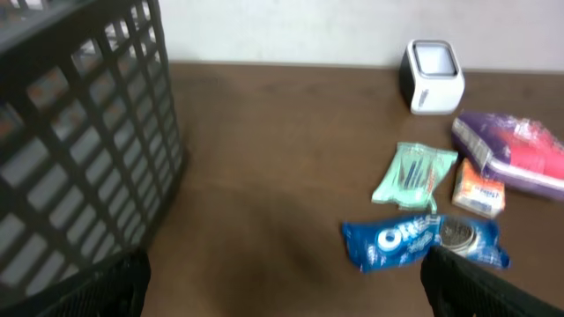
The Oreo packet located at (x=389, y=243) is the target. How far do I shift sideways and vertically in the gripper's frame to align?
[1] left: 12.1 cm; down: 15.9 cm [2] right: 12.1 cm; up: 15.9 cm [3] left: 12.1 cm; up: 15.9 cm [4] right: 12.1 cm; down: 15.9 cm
[4] right: 12.1 cm; down: 15.9 cm
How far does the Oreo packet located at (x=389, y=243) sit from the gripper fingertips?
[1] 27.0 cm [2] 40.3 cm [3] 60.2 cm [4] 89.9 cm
[1] 27.0 cm
